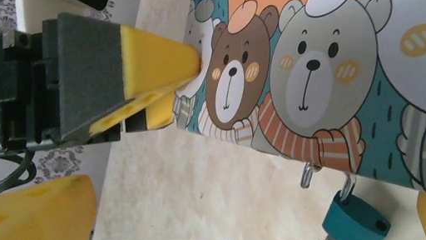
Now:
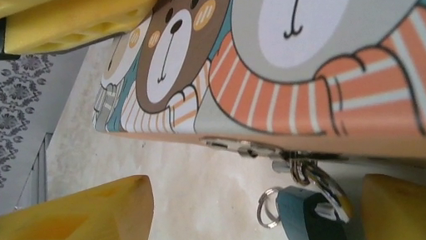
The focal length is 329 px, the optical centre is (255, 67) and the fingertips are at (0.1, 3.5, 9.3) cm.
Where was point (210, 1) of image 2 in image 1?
[255, 63]
